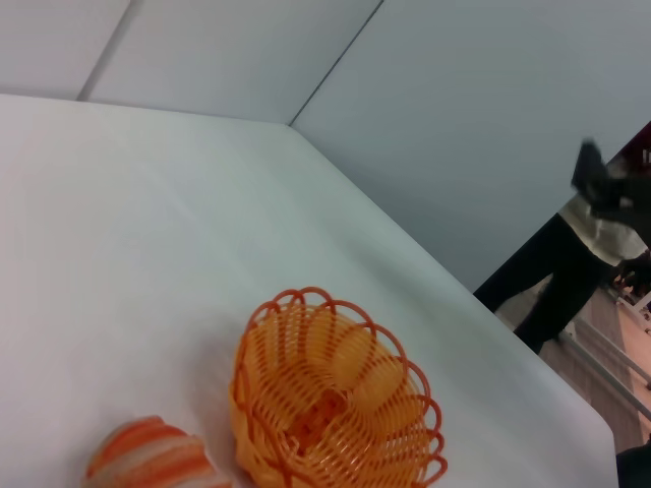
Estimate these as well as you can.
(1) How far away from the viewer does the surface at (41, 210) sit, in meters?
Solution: 0.374 m
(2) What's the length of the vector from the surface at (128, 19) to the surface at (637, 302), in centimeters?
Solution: 474.7 cm
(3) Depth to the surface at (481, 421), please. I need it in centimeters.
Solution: 53.9 cm
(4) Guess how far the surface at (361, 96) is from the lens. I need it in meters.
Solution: 0.826 m
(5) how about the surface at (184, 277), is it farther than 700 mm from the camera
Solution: no
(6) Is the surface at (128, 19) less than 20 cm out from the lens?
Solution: no
